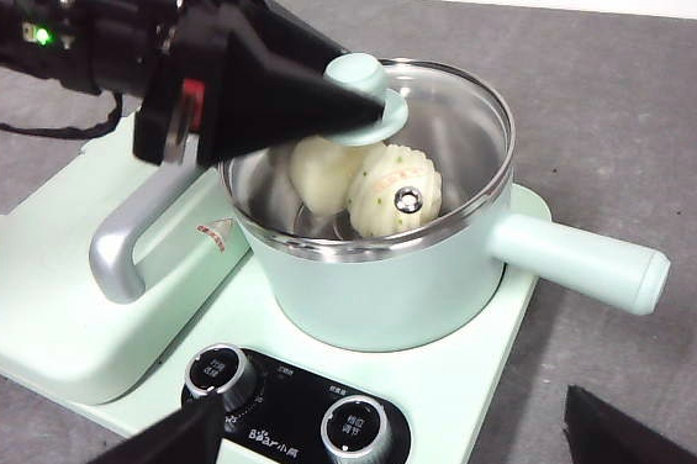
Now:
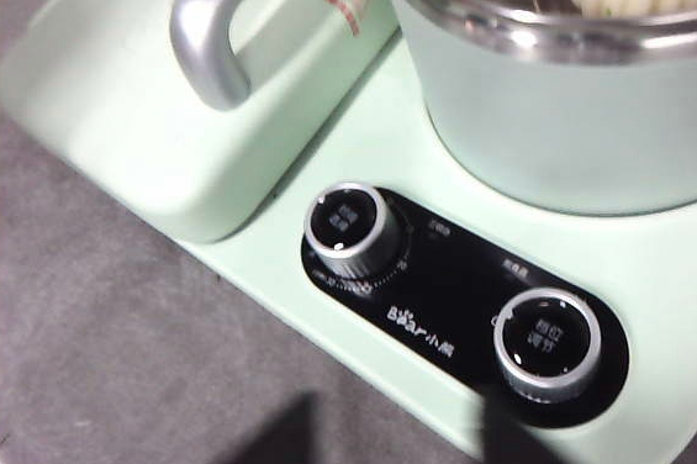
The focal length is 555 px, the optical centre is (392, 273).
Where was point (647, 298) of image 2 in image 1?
[419, 399]
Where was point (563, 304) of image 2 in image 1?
[364, 403]
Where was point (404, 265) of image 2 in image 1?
[260, 399]
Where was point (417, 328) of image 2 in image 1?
[271, 441]
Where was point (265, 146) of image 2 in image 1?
[155, 325]
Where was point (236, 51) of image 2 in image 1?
[136, 264]
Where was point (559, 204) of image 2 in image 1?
[361, 346]
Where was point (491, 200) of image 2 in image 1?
[320, 349]
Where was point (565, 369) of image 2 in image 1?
[367, 444]
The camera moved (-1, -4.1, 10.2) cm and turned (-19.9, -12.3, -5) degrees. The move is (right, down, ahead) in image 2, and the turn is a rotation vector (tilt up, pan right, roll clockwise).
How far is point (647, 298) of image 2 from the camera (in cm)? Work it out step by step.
Match in image 1: (419, 399)
Lens distortion: small
Without the rotation = (419, 399) rotated by (19.9, 12.3, 5) degrees = (538, 211)
Shift in x = 538 − 647 = -109 px
Pixels from centre = 538 − 392 = 146 px
Depth = (focal length × move right − pixels from centre × move ahead) / shift = (555 × (-1) − 146 × 10.2) / (-109) = (-555 − 1489.2) / (-109) = -2044.2 / (-109) = 18.8 cm
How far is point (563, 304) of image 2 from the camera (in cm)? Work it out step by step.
Match in image 1: (364, 403)
Lens distortion: small
Without the rotation = (364, 403) rotated by (19.9, 12.3, 5) degrees = (482, 210)
Shift in y = 210 − 304 = -94 px
Pixels from centre = 210 − 273 = -63 px
Depth = (focal length × move down − pixels from centre × move ahead) / shift = (555 × (-4.1) − (-63) × 10.2) / (-94) = (-2275.5 − (-642.6)) / (-94) = -1632.9 / (-94) = 17.4 cm
